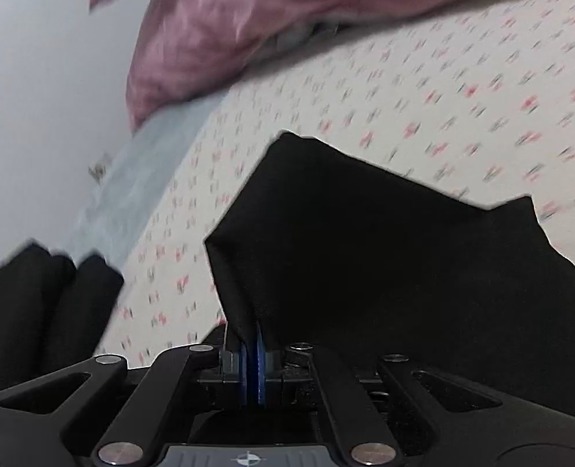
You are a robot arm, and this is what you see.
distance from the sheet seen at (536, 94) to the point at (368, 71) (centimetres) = 20.4
